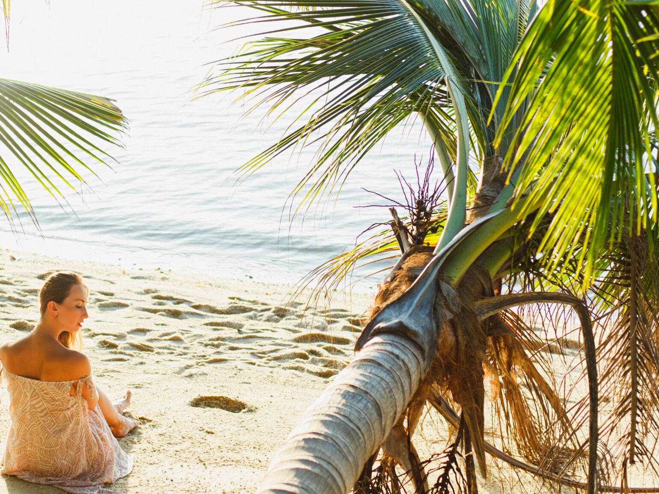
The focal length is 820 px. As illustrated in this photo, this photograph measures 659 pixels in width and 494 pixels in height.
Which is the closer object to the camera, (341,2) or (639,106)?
(639,106)

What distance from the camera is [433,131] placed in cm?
384

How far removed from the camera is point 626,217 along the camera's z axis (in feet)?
10.3

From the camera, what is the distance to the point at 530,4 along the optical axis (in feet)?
13.7

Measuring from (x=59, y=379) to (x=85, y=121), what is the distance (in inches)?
61.2

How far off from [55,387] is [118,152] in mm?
13405

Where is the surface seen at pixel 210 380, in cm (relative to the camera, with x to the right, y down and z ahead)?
(-86, 94, 585)

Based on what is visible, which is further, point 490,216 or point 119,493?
point 119,493

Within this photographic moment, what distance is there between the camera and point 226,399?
18.0ft

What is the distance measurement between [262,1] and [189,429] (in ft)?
8.86

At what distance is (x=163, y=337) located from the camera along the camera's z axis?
22.2ft

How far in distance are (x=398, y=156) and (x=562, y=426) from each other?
41.5 ft

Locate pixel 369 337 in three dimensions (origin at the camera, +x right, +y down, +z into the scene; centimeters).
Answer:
(12, 28, 267)

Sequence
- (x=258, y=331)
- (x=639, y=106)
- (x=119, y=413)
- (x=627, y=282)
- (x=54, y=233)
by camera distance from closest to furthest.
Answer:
(x=639, y=106) → (x=627, y=282) → (x=119, y=413) → (x=258, y=331) → (x=54, y=233)

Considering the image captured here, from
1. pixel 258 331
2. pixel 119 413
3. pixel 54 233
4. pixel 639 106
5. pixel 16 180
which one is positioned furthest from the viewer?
pixel 54 233

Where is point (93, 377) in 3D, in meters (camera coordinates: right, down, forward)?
(-1.54, 0.85, 5.32)

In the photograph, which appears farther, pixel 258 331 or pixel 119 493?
pixel 258 331

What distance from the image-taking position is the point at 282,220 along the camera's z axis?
40.3 ft

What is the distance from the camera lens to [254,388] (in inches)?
228

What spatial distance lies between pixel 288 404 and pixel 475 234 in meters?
2.97

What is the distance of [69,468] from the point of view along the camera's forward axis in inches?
164

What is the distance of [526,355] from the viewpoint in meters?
3.43

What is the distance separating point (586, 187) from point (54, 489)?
10.3ft
